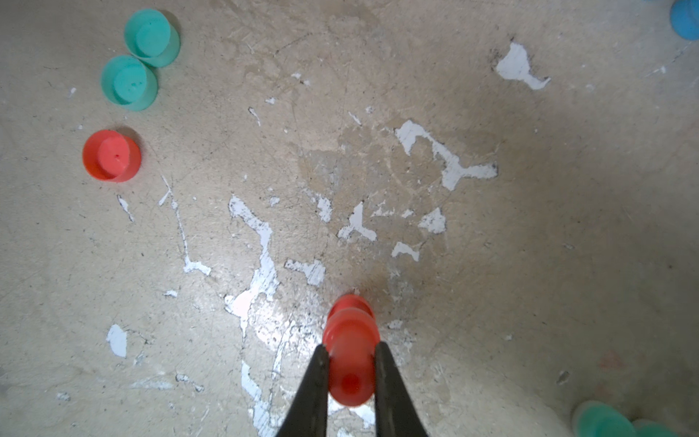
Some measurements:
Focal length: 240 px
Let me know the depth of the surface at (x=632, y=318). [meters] About 0.141 m
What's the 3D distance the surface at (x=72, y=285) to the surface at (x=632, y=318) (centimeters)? About 32.2 cm
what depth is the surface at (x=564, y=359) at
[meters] About 0.141 m
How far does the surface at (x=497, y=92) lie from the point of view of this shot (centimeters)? About 14.3 cm
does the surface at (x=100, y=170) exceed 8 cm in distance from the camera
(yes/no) Yes
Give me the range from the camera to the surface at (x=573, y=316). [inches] About 5.6 in
